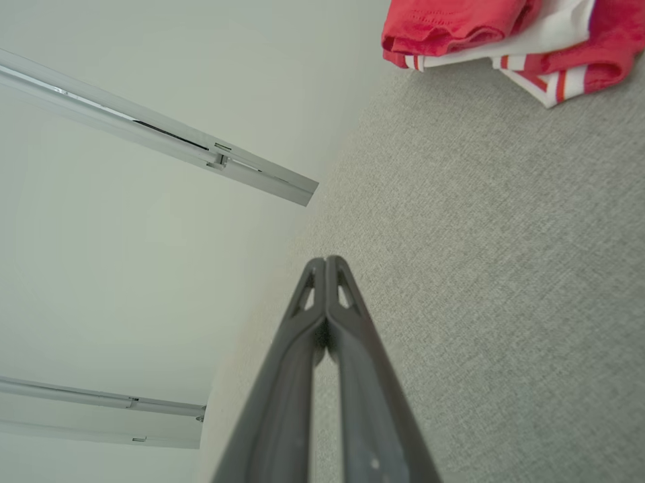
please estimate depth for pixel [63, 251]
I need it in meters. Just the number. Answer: 0.766
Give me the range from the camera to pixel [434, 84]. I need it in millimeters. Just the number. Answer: 251
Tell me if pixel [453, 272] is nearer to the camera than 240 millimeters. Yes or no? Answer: yes
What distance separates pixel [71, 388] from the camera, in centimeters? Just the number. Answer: 104.4
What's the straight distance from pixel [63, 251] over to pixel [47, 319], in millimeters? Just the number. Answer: 254
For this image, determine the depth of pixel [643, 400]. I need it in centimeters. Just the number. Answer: 10.5
